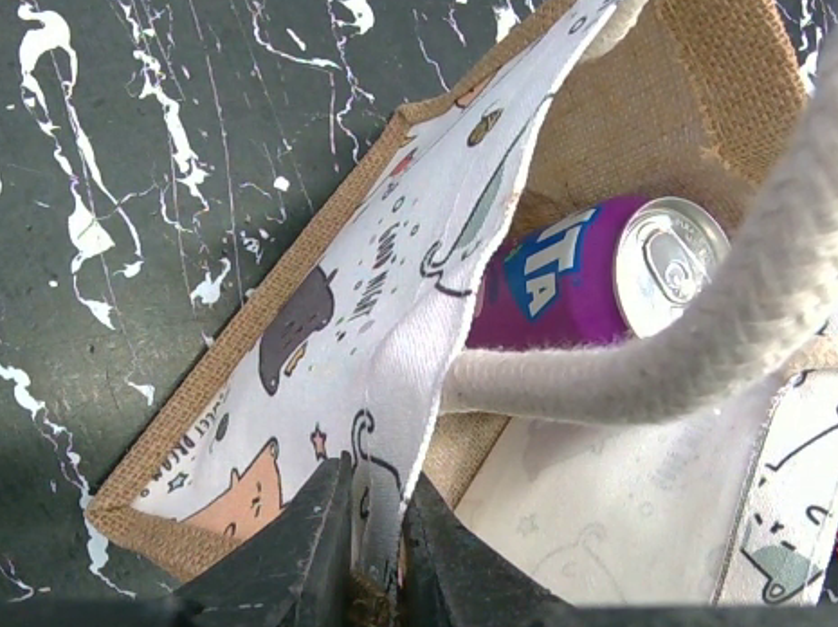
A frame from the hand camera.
How far does the Fanta can @ (613, 280) sit to either side of the jaws (centimeters)? Probably 7 cm to the right.
How far in front of the end effector tip, along its axis, is the Fanta can @ (613, 280) (centimeters)? It's 8 cm.
